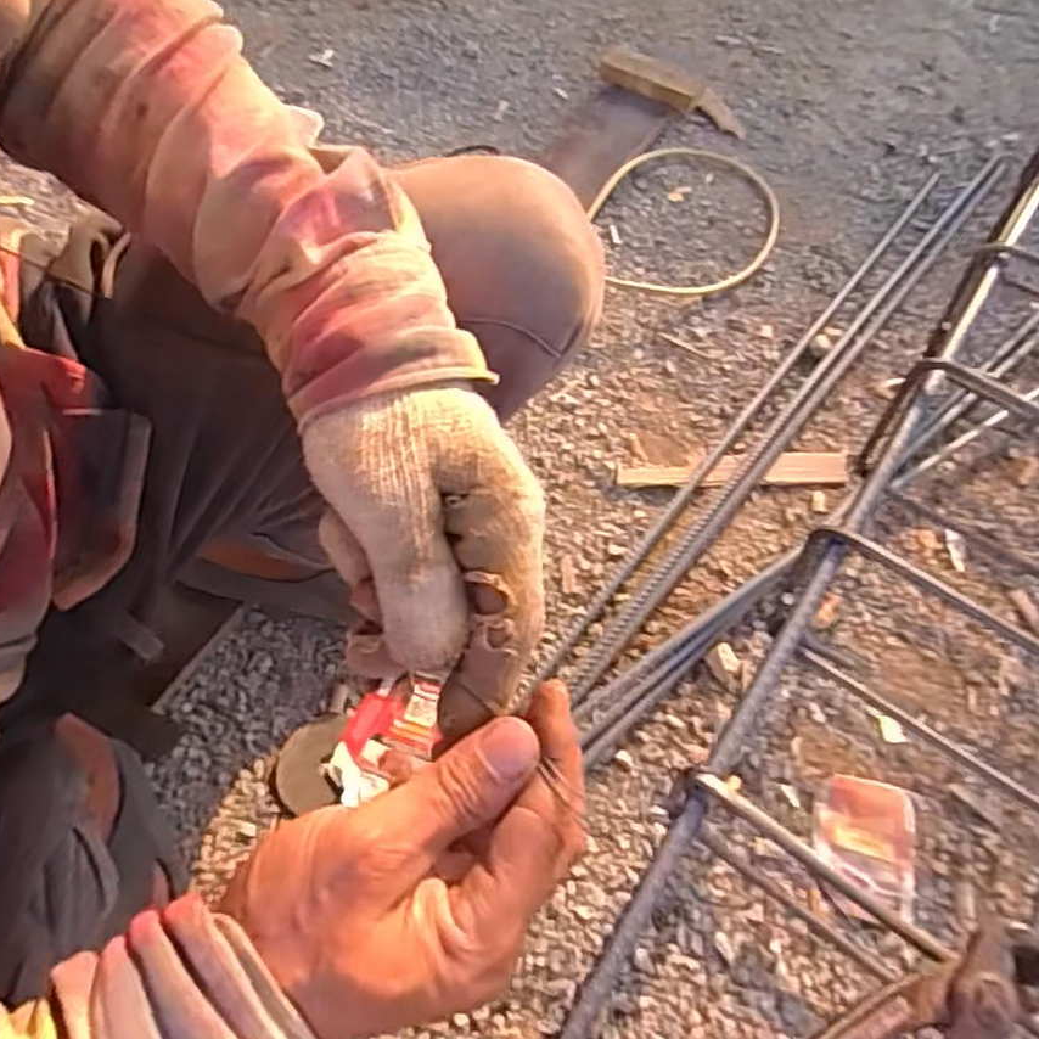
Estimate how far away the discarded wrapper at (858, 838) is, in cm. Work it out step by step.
Endpoints: (882, 782), (883, 906)
Actual size ≈ 9.1 cm
Apparent size = √((883 − 882)² + (906 − 782)²) = 124 px
Focal length ≈ 810 px
Distance = focal length × actual size ÷ apparent size = 810 × 9.1 ÷ 124 = 59.4 cm
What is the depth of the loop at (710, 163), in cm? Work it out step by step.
Endpoints: (586, 211), (781, 211)
Actual size ≈ 23.5 cm
Apparent size = 781 − 586 = 195 px
Distance = focal length × actual size ÷ apparent size = 810 × 23.5 ÷ 195 = 97.6 cm
